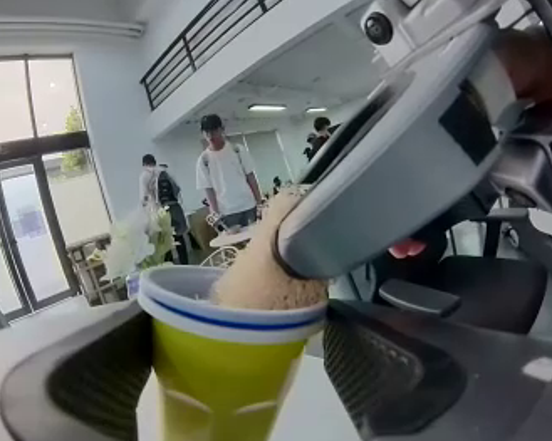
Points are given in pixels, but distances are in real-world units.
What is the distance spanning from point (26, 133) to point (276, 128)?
5.453 m

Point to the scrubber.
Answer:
[264,272]

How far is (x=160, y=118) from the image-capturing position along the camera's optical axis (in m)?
4.041

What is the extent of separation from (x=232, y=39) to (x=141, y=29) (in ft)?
8.598

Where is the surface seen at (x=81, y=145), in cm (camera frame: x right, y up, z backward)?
(-335.3, 123.2, -346.2)

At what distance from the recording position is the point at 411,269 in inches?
39.76

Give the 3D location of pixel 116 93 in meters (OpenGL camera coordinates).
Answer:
(-2.909, 2.312, -3.697)

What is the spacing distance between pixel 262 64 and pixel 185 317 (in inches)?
135.39

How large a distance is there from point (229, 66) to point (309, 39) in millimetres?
1134

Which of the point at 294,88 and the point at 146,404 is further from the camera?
the point at 294,88

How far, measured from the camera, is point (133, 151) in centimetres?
395.6

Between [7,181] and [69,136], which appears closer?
[7,181]

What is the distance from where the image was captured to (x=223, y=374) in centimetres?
9.1

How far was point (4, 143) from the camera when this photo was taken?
7.982 feet

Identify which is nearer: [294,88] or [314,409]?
[314,409]

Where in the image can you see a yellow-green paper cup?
(215, 393)

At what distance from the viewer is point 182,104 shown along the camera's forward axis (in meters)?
3.653

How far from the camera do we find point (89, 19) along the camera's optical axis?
2939 mm

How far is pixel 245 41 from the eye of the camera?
268.6 centimetres
